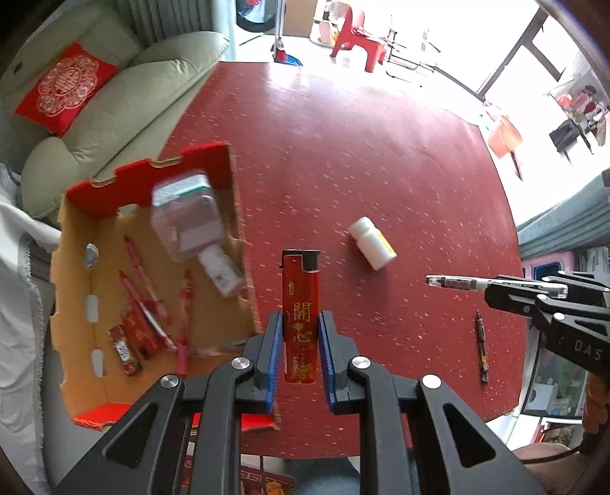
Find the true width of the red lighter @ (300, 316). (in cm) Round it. 2
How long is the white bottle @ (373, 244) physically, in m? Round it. 0.07
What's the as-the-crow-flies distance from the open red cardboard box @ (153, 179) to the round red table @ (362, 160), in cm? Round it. 31
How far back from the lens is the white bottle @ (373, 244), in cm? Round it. 27
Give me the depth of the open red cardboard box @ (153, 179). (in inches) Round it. 9
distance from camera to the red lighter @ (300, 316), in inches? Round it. 4
